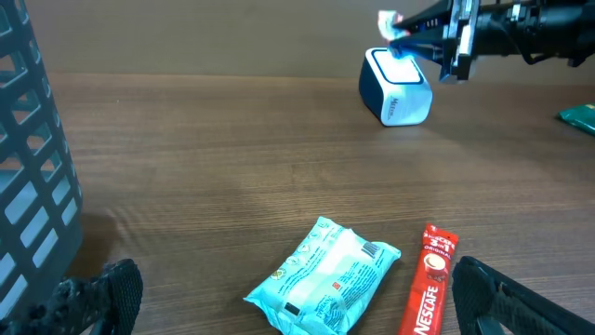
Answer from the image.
Question: What's the straight distance from the spot at pixel x=260, y=213 over to the scanner located at x=399, y=88? Use a full sentence.
Answer: The actual distance between the spot at pixel x=260, y=213 and the scanner located at x=399, y=88 is close to 29.4 centimeters.

Question: Between the scanner located at x=399, y=88 and the spot at pixel x=115, y=316, which is further from where the shot was taken? Use a full sentence.
Answer: From the camera's viewpoint, the farther of the spot at pixel x=115, y=316 and the scanner located at x=399, y=88 is the scanner located at x=399, y=88.

Question: Is it more than 20 centimeters from the camera to the spot at pixel x=525, y=159? (Y/N)
Answer: Y

Question: Quick check: how far is the spot at pixel x=9, y=131 from the pack located at x=390, y=21? Use a full sentence.
Answer: The actual distance between the spot at pixel x=9, y=131 and the pack located at x=390, y=21 is close to 42.8 centimeters.

Question: Check if the spot at pixel x=9, y=131 is closer to camera than the pack located at x=390, y=21. (Y/N)
Answer: Y

Question: At what distance from the camera does the spot at pixel x=418, y=81 appear? Use a full sentence.
Answer: The depth at the spot at pixel x=418, y=81 is 47.8 centimeters.

